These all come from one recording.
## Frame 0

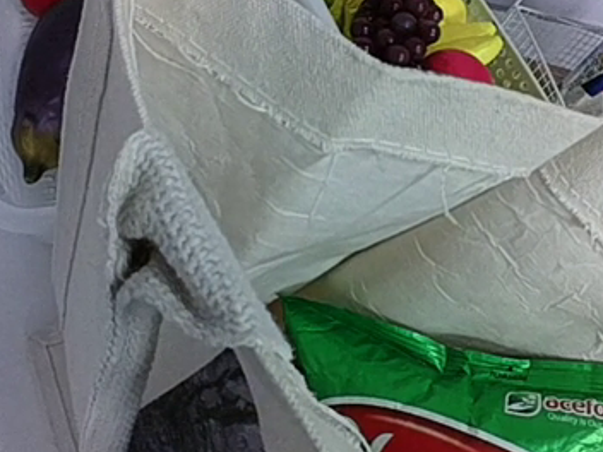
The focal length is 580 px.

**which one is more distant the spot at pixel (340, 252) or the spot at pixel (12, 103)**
the spot at pixel (12, 103)

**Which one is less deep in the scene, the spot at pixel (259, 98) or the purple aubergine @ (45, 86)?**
the spot at pixel (259, 98)

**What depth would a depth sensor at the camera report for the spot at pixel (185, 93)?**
5.8 inches

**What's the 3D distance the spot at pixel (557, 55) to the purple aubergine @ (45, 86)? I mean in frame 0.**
25.3 inches

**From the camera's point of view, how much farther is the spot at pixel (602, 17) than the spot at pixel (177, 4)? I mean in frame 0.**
28.1 inches

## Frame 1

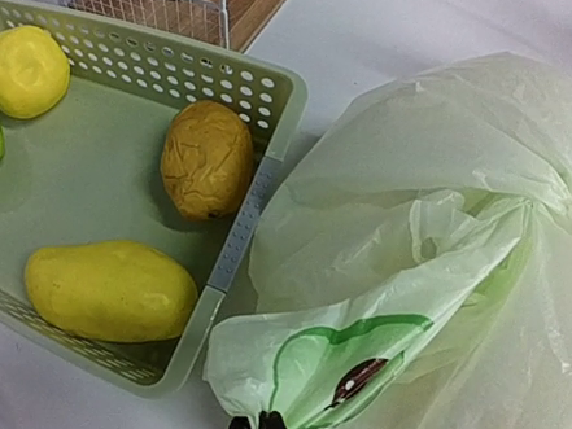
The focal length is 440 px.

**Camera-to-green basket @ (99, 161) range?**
12.6 inches

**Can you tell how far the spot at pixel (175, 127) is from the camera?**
11.2 inches

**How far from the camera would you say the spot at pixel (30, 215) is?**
11.8 inches

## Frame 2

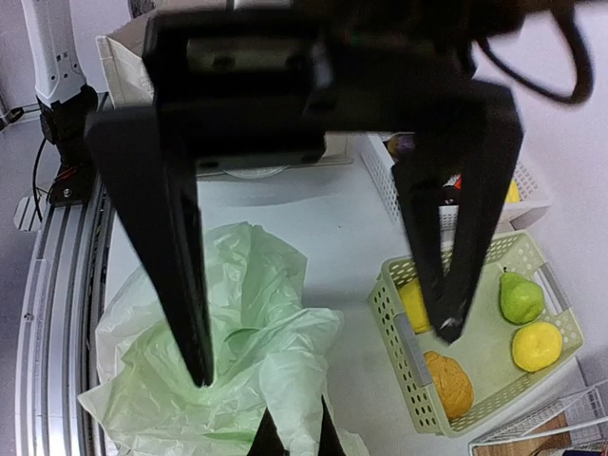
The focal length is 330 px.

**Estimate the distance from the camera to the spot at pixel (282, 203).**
19.2 inches

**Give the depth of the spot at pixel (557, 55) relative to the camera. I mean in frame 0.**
28.1 inches

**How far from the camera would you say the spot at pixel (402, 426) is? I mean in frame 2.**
12.5 inches

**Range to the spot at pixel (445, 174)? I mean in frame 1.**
6.4 inches

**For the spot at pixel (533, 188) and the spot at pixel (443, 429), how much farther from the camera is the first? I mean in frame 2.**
10.0 inches

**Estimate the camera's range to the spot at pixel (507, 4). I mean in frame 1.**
17.6 inches

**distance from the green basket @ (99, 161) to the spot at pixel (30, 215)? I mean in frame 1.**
2.7 inches

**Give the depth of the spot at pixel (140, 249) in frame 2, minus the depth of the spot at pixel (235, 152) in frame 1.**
-8.0 inches

